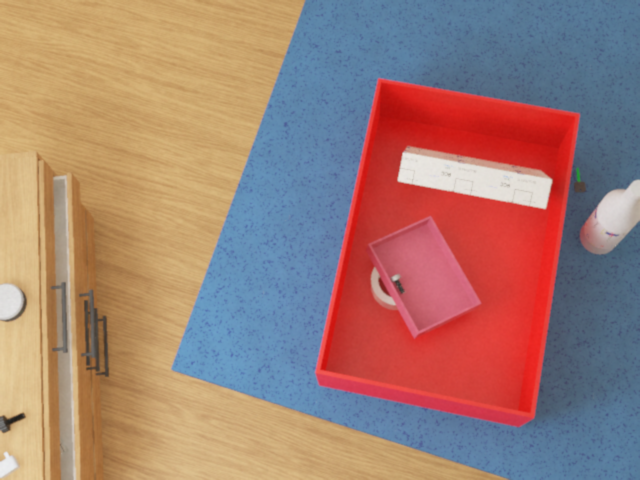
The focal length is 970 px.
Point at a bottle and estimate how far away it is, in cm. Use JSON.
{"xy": [612, 219], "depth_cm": 180.6}
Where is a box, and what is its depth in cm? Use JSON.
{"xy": [475, 177], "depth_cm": 182.7}
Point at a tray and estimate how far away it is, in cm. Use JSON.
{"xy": [423, 276], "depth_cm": 193.5}
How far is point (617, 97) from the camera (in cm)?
208.5
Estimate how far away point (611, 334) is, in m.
1.94
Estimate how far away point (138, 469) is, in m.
2.62
